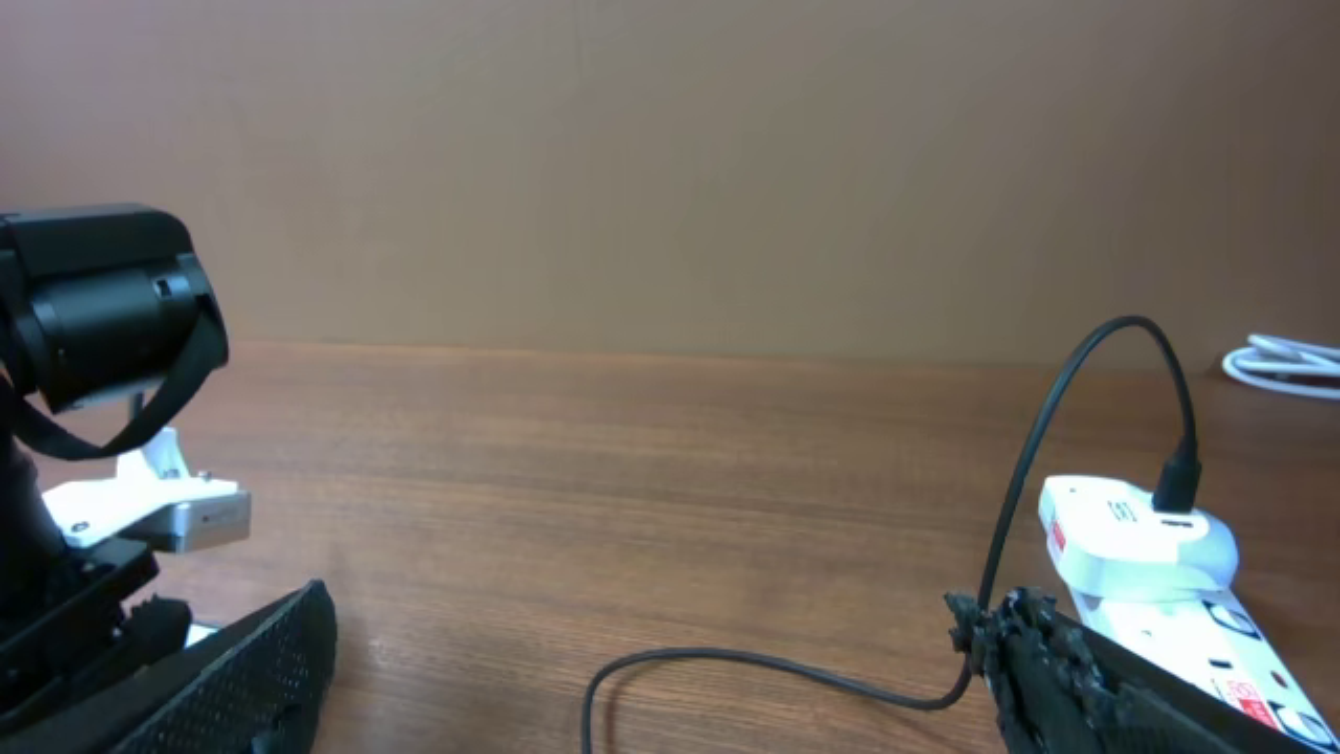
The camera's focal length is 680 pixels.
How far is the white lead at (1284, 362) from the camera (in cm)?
55.4
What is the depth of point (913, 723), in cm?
28.2
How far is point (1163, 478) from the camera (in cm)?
31.2
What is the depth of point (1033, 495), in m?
0.428
